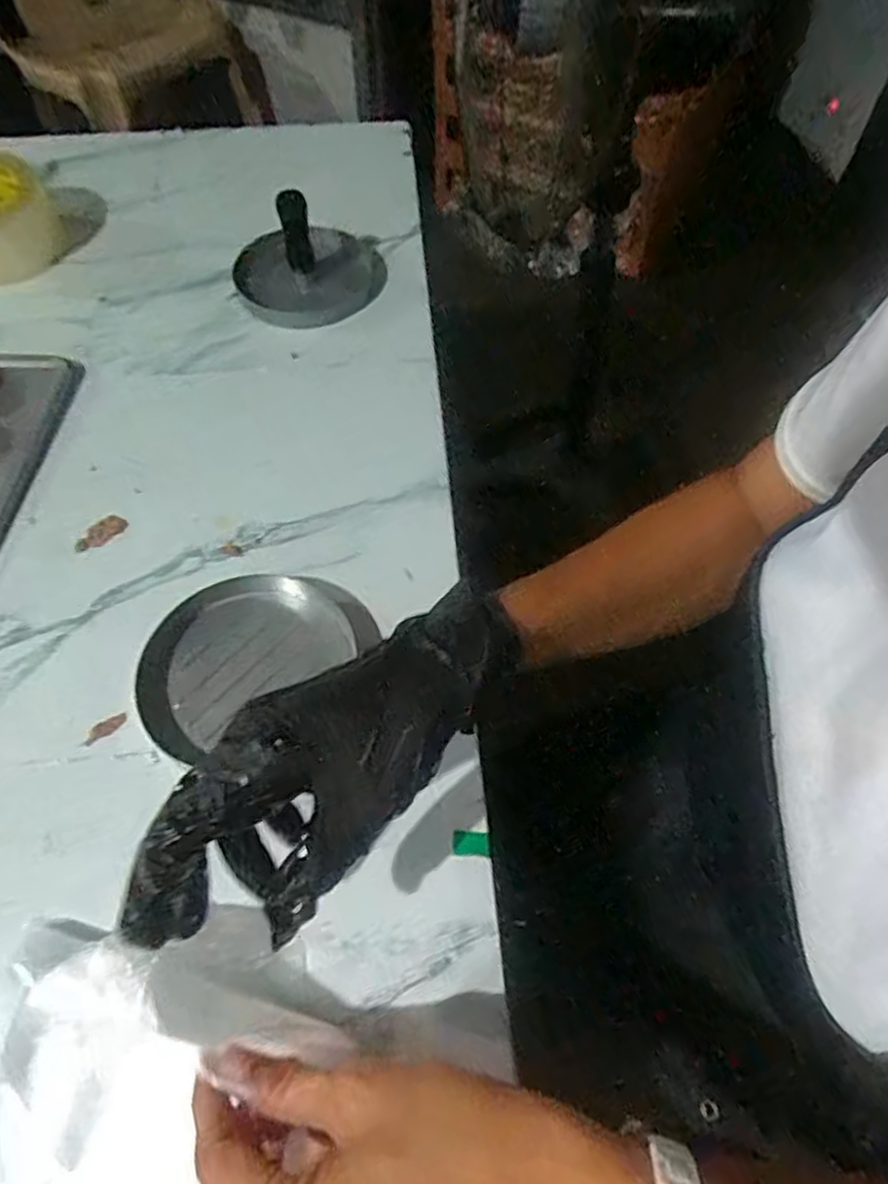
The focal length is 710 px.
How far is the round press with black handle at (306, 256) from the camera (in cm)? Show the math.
Opposite edges: (255, 239), (362, 310)
True size: about 10.0 cm
Size in the image = sqrt((362 - 255)^2 + (310 - 239)^2) = 128 px
Distance = focal length * true size / size in the image = 710 * 10.0 / 128 = 55.5 cm
